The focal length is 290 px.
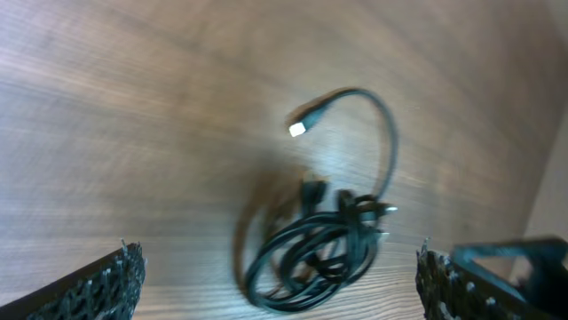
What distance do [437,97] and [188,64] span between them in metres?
0.332

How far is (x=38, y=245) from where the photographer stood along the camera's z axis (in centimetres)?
16.9

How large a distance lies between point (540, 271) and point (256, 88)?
27.1 centimetres

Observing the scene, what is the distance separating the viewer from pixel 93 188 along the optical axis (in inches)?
7.06

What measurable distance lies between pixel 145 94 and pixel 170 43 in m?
0.038

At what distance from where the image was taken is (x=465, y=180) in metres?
0.489

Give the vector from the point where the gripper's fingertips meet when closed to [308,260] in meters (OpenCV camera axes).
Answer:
(0.024, 0.061, 0.180)

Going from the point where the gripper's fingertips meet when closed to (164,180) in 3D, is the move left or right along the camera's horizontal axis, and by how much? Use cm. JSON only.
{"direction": "left", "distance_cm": 8.4}

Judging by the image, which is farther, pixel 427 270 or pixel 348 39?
pixel 348 39

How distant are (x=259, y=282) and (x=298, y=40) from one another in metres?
0.222

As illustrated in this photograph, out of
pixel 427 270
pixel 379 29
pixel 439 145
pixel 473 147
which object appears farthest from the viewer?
pixel 473 147

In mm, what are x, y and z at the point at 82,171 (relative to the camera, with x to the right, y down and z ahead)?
(-123, 6, 174)

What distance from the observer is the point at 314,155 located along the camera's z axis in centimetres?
28.0

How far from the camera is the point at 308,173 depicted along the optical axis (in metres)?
0.280

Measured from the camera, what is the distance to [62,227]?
0.174m

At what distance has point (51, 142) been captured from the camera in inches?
6.40

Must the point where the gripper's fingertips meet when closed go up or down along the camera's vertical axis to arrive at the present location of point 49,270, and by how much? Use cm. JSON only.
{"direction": "down", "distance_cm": 3.4}

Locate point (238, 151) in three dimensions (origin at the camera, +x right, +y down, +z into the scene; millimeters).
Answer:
(-37, -8, 232)

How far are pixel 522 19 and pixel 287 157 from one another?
0.516 metres

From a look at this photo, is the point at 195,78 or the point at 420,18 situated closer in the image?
the point at 195,78

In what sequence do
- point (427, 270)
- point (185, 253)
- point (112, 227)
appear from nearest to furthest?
1. point (427, 270)
2. point (112, 227)
3. point (185, 253)

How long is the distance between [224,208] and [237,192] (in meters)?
0.016

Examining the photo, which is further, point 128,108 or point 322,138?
point 322,138

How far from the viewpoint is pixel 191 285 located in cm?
23.2

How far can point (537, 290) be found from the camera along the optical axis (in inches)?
9.03

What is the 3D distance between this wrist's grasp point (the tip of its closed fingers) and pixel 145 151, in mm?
140

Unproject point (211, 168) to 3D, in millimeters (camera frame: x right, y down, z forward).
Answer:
(-56, 6, 222)
